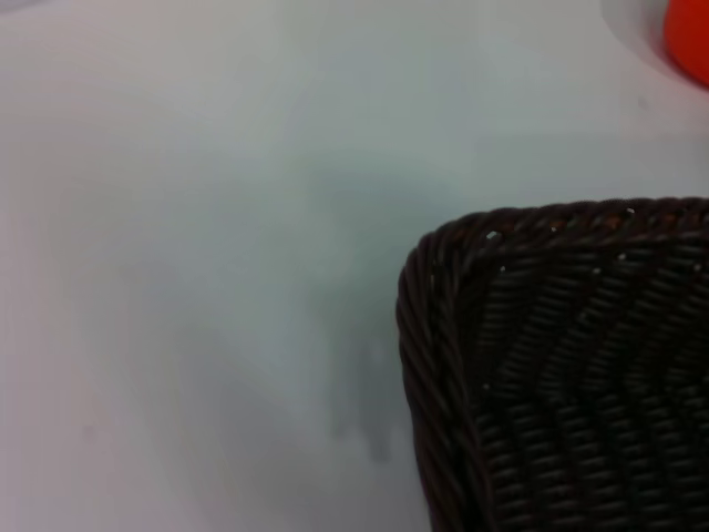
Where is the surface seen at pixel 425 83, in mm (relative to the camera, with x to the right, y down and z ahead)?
(46, -109, 399)

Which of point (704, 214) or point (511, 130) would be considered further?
point (511, 130)

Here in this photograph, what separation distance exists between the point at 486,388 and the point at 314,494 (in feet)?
0.297

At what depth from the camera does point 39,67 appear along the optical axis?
37.4cm

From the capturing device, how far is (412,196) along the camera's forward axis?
1.178ft

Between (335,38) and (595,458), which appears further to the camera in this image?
(335,38)

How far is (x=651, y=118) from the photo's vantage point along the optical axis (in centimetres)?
40.6

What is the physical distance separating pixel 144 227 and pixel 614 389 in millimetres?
236

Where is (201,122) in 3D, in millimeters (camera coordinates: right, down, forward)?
(-79, -80, 368)

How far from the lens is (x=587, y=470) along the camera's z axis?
0.292 metres

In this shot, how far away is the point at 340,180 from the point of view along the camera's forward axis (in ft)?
1.179

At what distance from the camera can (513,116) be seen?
39.4cm

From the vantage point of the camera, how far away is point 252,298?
1.055ft

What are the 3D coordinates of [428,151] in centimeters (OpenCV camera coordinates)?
(4.5, -6.5, 37.5)

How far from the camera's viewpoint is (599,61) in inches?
16.75

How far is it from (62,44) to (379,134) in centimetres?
18.6

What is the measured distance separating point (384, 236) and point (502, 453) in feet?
0.393

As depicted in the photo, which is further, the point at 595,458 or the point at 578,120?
the point at 578,120

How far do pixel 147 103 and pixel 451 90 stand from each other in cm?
17.3

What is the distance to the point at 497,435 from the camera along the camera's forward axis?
29.7 cm

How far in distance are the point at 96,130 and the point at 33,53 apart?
67 millimetres
